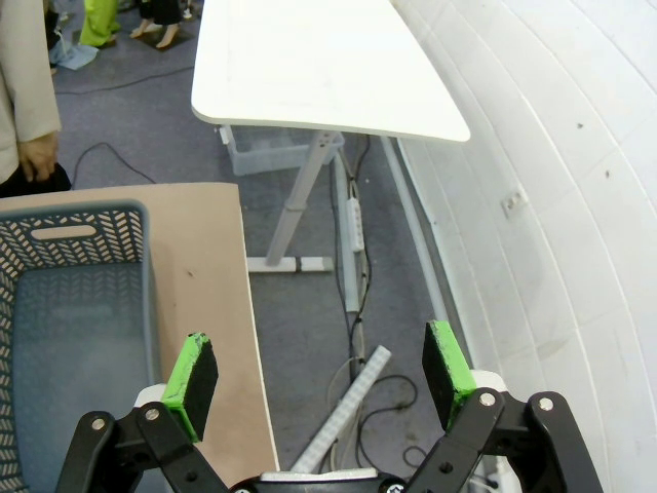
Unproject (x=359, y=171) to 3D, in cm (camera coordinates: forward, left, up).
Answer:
(186.9, -15.6, 42.7)

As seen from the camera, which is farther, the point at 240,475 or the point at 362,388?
the point at 362,388

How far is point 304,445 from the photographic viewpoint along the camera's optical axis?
1224 millimetres

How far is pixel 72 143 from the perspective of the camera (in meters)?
1.430

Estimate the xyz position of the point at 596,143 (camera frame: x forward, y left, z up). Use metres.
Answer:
(0.867, -0.782, 0.327)

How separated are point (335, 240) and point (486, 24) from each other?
44.31 inches

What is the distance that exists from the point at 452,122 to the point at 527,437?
795 mm

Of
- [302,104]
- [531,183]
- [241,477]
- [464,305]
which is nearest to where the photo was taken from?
[241,477]

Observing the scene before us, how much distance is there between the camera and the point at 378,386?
1.399m

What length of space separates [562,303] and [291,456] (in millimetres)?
1053

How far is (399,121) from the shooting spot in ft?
2.348

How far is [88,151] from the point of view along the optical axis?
144.1cm

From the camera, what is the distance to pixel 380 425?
1.330 meters

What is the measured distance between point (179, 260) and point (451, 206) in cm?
135.7

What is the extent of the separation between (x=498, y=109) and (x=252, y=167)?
106.6 centimetres

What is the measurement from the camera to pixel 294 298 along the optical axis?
4.792 feet

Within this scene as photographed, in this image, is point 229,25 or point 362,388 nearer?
point 229,25

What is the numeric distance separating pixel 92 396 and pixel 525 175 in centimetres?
132.1

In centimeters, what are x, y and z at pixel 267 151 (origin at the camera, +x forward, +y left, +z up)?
(156.4, 26.4, 44.7)

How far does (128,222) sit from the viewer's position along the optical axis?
36.1cm

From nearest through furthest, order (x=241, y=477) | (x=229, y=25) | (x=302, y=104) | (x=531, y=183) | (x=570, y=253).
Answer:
(x=241, y=477) < (x=302, y=104) < (x=229, y=25) < (x=570, y=253) < (x=531, y=183)

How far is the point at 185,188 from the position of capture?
50.6 cm

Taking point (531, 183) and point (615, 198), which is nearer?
point (615, 198)
